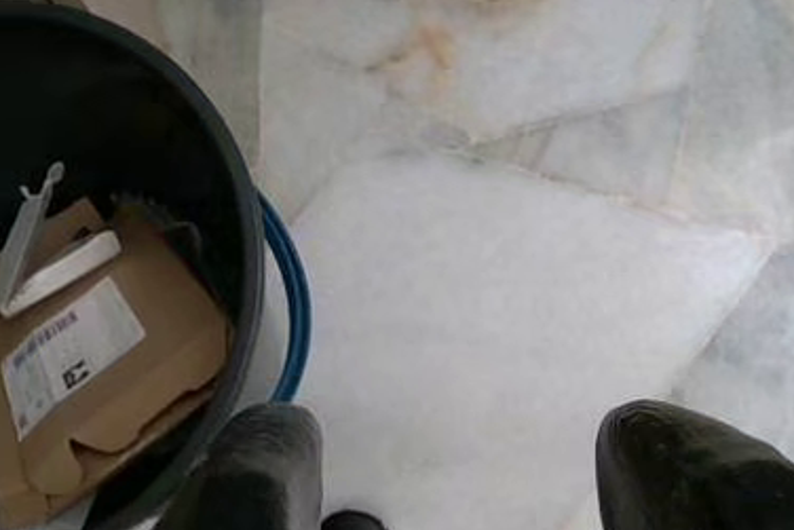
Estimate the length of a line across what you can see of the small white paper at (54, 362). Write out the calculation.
Actual span ≈ 9.1 cm
Edge pixels: (8, 401), (127, 303)
Span in the image = √((127 − 8)² + (401 − 303)²) = 154 px
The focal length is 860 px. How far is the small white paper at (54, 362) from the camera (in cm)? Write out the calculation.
Depth = focal length × actual span ÷ span in the image = 860 × 9.1 ÷ 154 = 50.8 cm
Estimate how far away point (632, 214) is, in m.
0.666
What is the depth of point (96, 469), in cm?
44.7
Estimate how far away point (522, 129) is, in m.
0.675
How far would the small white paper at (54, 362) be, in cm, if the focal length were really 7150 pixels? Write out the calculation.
Depth = focal length × actual span ÷ span in the image = 7150 × 9.1 ÷ 154 = 422.5 cm
